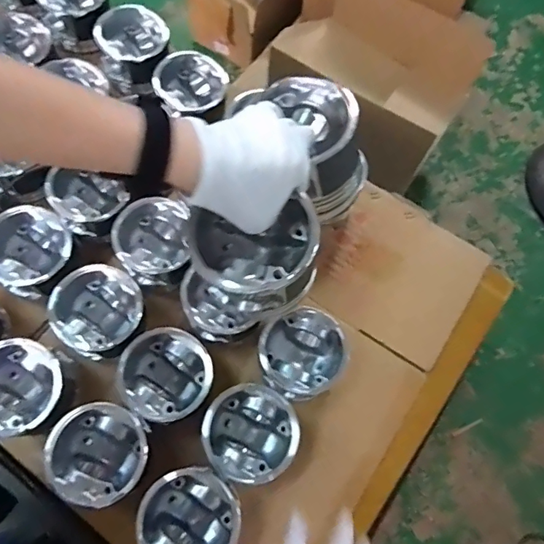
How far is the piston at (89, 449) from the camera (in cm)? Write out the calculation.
Edge pixels: (95, 402), (95, 509)
True size ~ 13.1 cm
Apparent size = 509 - 402 = 107 px
Focal length ~ 470 px
Distance from the camera = focal length * true size / apparent size = 470 * 13.1 / 107 = 57.5 cm
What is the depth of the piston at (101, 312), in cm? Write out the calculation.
Edge pixels: (47, 311), (143, 311)
True size ~ 12.9 cm
Apparent size = 143 - 47 = 96 px
Distance from the camera = focal length * true size / apparent size = 470 * 12.9 / 96 = 63.2 cm
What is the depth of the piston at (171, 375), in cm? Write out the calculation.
Edge pixels: (117, 375), (214, 375)
True size ~ 12.5 cm
Apparent size = 214 - 117 = 97 px
Distance from the camera = focal length * true size / apparent size = 470 * 12.5 / 97 = 60.6 cm
